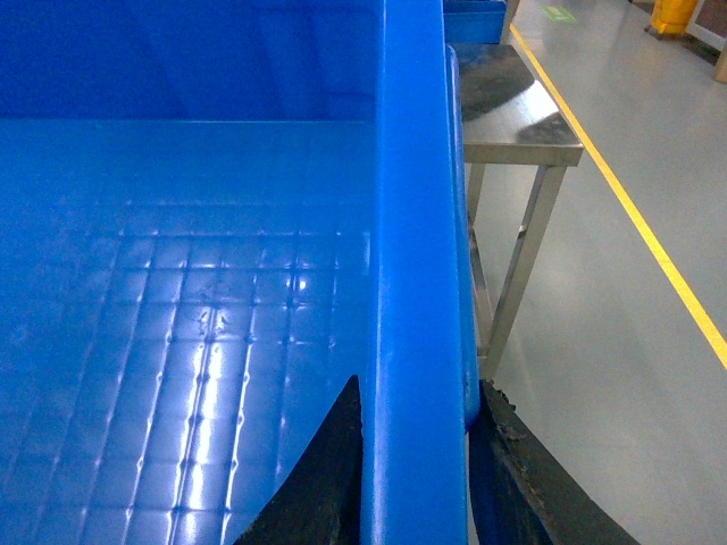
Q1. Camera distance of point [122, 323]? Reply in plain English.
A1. From the viewpoint of this photo, point [122, 323] is 9.8 inches away.

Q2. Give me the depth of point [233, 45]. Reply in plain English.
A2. The camera depth at point [233, 45] is 9.2 inches.

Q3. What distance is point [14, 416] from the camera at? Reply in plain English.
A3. From where the picture was taken, point [14, 416] is about 8.9 inches away.

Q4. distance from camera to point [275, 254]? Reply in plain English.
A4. Point [275, 254] is at a depth of 10.4 inches.

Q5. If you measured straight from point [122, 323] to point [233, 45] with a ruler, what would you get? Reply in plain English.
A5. The actual distance between point [122, 323] and point [233, 45] is close to 6.3 inches.

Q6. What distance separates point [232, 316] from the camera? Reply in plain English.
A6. The depth of point [232, 316] is 9.8 inches.

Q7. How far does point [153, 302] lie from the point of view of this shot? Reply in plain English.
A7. The depth of point [153, 302] is 10.0 inches.

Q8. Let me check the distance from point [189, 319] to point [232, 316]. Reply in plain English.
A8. Straight-line distance, point [189, 319] to point [232, 316]: 0.9 inches.

